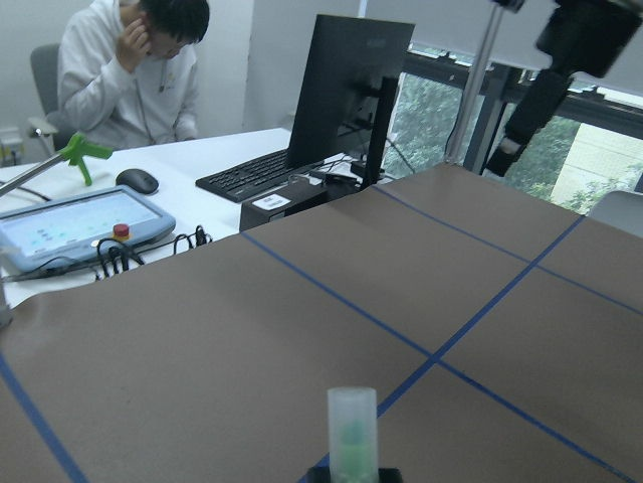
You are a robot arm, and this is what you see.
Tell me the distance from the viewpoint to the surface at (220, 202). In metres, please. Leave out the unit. 1.15
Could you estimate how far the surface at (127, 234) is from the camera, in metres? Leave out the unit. 0.88
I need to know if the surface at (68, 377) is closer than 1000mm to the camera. Yes
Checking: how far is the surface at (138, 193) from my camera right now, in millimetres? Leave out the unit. 1045
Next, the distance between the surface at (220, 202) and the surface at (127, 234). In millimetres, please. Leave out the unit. 305
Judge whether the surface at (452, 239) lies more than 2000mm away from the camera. No
